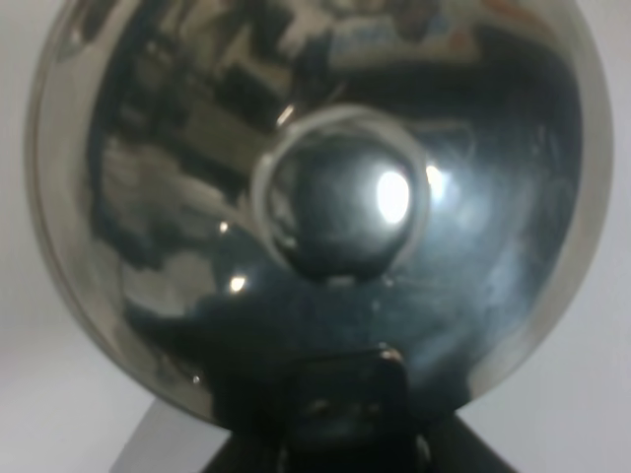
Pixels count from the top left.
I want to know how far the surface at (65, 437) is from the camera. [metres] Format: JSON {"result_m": 0.281}
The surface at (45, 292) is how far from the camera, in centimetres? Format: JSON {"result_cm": 21.8}
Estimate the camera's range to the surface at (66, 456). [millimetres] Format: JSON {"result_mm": 291}
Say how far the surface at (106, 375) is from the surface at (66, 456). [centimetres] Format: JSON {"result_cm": 4.9}
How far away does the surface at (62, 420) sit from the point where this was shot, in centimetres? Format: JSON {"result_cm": 27.1}
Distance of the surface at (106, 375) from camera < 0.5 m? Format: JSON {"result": true}
